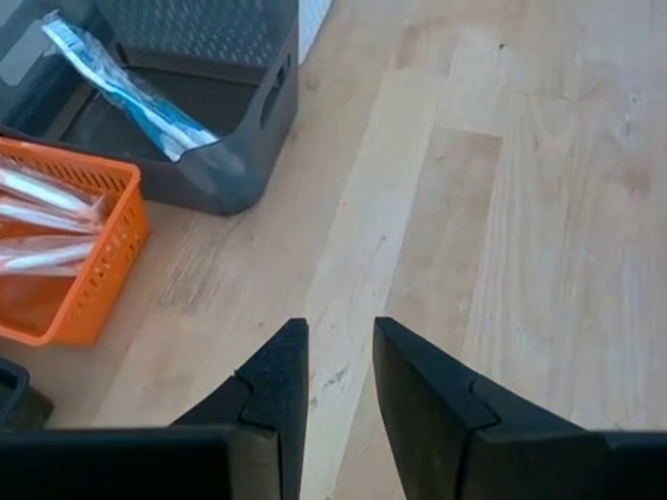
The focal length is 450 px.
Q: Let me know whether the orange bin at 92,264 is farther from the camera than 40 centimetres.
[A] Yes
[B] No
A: B
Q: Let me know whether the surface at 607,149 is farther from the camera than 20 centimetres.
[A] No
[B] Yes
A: B
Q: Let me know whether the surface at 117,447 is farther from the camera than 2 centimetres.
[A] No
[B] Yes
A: B
